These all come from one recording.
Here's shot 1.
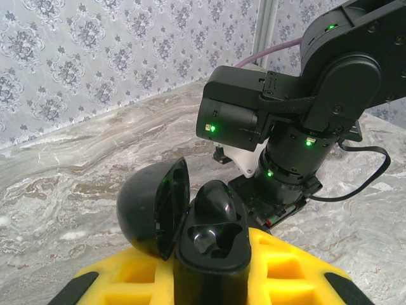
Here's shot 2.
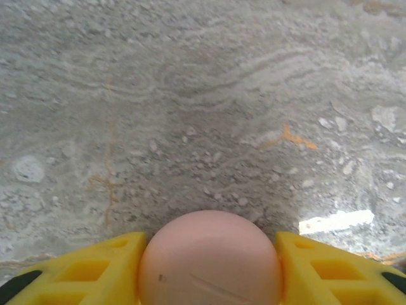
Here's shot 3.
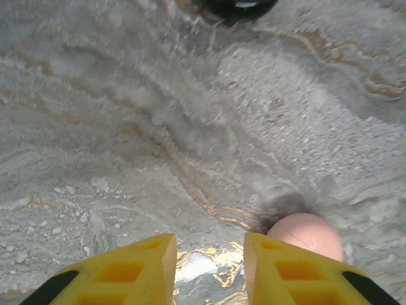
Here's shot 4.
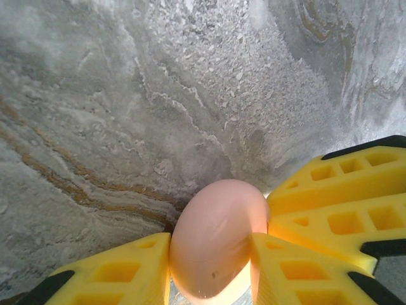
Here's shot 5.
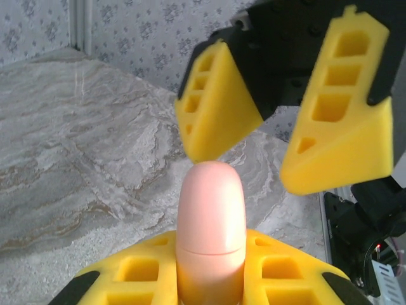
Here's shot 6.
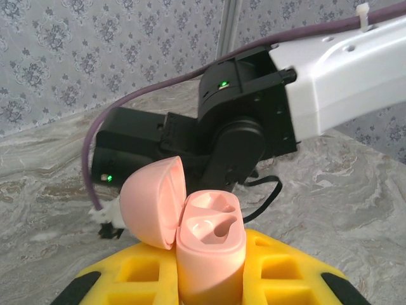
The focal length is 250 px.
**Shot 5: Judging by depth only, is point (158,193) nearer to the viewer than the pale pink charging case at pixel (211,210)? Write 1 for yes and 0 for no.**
0

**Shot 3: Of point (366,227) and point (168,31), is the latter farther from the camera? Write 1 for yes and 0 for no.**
0

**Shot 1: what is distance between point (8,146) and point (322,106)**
572 millimeters

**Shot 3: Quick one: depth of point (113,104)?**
132 millimeters

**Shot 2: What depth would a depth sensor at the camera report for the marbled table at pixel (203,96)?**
83 millimeters

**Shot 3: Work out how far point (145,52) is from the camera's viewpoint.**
132 millimeters

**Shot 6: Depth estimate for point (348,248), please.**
402 millimeters

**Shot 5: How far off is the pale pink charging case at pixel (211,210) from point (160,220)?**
316 millimeters

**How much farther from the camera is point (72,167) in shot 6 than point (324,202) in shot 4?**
350 millimeters

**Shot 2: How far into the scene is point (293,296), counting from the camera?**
66 millimeters

